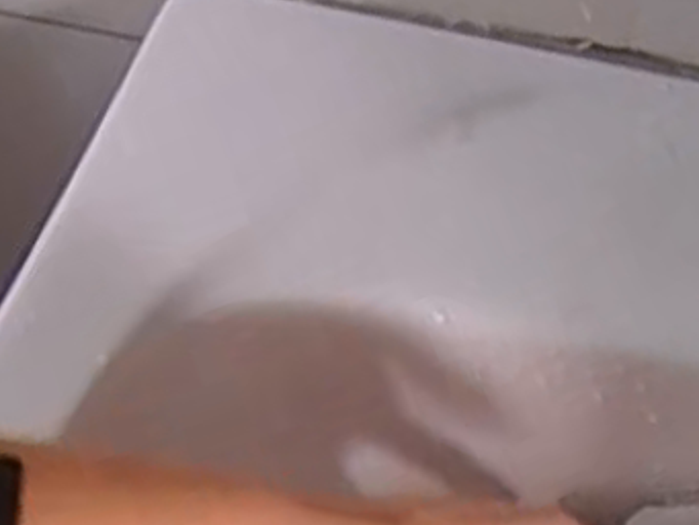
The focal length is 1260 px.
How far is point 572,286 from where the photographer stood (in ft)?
1.400

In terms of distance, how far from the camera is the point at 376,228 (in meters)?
0.439

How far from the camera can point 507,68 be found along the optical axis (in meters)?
0.472

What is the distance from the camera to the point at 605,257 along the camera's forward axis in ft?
1.408

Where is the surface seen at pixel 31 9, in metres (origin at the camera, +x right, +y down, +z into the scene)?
(-0.138, -0.111, 0.560)

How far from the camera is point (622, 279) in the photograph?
1.394ft

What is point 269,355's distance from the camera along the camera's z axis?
0.435 metres

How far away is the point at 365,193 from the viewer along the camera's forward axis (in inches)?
17.49

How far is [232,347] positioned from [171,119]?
0.293 feet

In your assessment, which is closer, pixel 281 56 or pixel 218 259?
pixel 218 259

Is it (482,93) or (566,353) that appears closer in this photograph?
(566,353)

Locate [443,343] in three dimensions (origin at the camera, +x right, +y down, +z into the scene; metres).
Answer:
(0.032, 0.027, 0.429)

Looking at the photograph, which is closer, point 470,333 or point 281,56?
point 470,333

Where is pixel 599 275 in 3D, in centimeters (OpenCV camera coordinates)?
(8.5, 0.5, 42.7)

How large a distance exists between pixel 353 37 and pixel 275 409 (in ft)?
0.470

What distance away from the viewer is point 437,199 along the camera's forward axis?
1.463 ft

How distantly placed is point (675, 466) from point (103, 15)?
0.302m

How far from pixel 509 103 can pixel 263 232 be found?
0.344 feet

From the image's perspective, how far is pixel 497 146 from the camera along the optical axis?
45.5 centimetres

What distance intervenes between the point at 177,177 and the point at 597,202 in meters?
0.148

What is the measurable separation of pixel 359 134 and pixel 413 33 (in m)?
0.052
